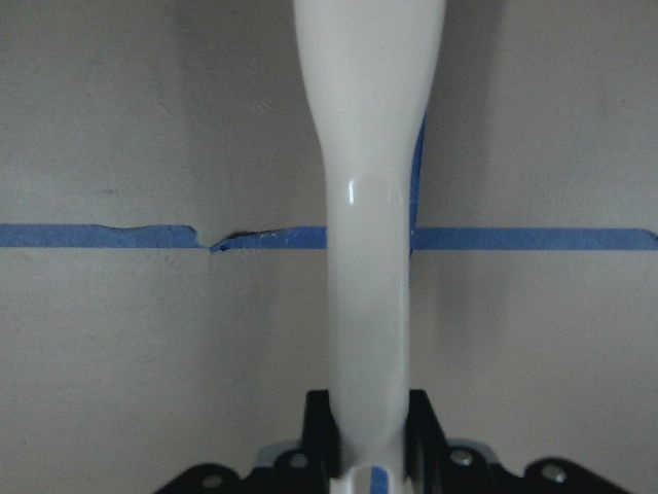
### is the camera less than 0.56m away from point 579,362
yes

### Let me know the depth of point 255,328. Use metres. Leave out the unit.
0.210

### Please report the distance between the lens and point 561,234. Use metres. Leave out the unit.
0.197

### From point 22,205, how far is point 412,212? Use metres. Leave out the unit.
0.152

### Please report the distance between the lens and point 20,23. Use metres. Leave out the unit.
0.159

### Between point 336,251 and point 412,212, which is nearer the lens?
point 336,251

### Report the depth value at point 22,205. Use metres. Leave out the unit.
0.184

